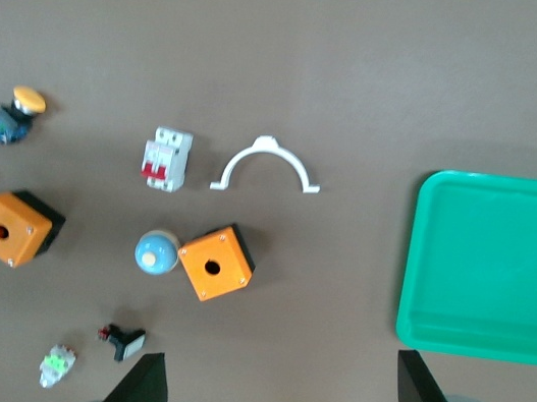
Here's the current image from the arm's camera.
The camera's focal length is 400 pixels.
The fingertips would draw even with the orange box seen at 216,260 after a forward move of 360 millimetres.
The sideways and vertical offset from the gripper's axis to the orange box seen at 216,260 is 108 millimetres to the left and 41 millimetres down.
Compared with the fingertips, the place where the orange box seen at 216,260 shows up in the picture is higher.
